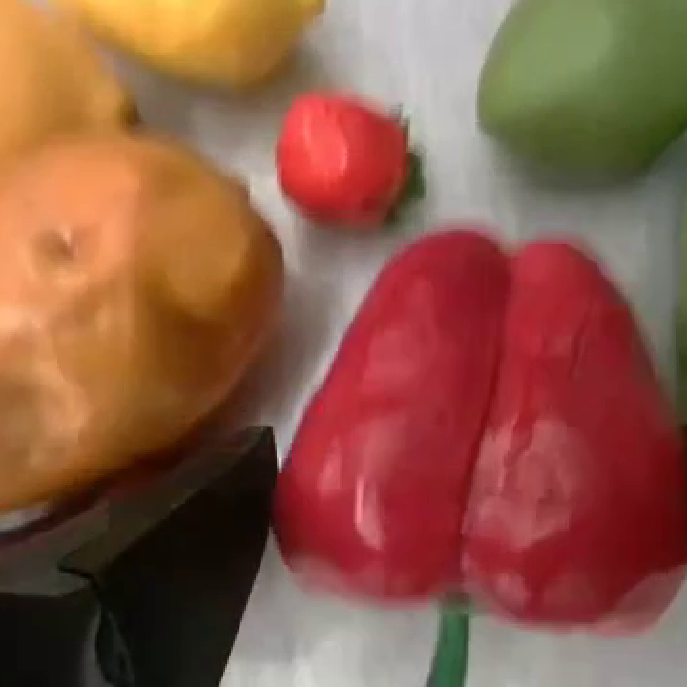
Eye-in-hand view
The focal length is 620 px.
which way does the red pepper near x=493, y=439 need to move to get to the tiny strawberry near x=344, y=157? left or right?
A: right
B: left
B
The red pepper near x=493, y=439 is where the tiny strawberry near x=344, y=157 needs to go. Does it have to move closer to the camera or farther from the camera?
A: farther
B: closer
B
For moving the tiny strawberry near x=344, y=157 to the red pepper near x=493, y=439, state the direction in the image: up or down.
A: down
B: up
A
